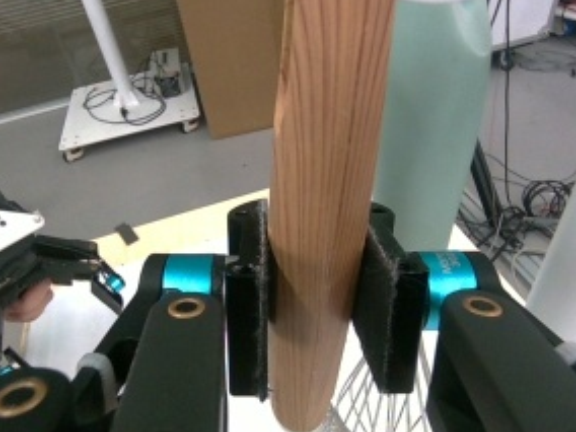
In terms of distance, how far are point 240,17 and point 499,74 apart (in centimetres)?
128.5

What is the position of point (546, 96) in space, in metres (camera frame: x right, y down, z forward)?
(1.121, -0.520, 1.980)

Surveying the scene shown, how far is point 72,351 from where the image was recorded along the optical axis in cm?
50.5

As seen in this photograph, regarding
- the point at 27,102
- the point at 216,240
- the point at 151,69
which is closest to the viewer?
the point at 216,240

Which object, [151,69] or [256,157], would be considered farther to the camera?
[151,69]

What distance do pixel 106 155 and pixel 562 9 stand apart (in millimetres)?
2351

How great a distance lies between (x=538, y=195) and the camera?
1469 millimetres

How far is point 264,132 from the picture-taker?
200.6 cm

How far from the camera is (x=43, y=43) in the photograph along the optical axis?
2257 mm

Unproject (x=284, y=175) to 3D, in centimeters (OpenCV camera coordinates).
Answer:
(-0.1, -0.7, 8.2)

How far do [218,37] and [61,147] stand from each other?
0.900m

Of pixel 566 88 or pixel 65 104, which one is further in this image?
pixel 65 104

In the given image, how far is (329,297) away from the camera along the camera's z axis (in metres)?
0.092

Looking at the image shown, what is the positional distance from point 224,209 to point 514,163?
1.379 m

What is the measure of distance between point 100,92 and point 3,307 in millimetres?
2253

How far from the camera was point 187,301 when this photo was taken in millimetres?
70

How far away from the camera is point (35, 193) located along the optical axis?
1.855 meters

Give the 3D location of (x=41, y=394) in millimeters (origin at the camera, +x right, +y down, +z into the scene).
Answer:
(-30, 22, 52)

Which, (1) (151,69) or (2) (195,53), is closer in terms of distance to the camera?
(2) (195,53)

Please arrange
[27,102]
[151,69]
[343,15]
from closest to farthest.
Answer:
[343,15] → [151,69] → [27,102]

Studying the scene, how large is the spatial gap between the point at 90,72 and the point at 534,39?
2357 millimetres

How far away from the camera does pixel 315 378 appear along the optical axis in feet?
0.361

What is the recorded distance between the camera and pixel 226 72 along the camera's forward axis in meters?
1.850
